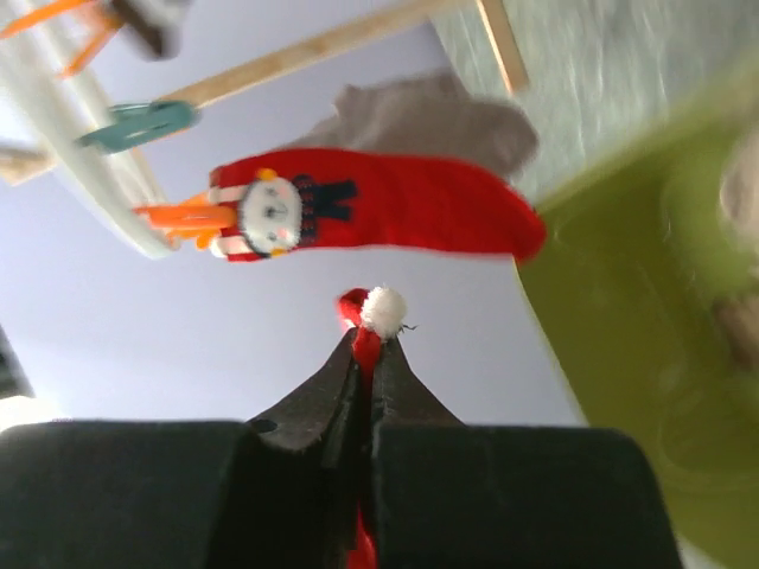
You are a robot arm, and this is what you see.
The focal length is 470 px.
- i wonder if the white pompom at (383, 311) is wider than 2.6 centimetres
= no
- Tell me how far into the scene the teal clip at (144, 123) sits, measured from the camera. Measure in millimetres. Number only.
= 243
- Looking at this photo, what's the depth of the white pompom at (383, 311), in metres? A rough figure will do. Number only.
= 0.13
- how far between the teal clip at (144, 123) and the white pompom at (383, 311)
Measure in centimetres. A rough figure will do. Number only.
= 19
